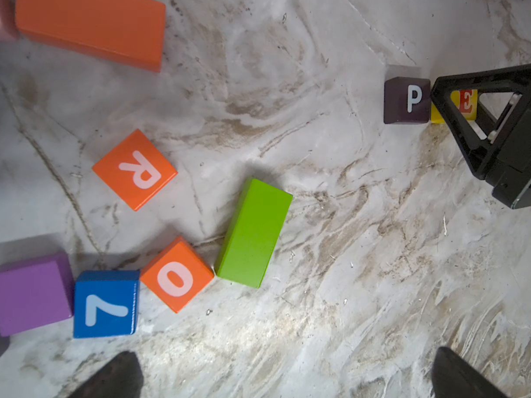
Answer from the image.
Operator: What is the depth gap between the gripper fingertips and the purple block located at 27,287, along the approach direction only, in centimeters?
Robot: Roughly 4.6cm.
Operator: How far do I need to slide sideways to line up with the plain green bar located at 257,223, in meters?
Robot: 0.018m to the left.
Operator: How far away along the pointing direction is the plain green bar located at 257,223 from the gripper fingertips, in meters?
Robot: Roughly 0.091m.
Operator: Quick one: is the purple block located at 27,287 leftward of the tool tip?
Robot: Yes.
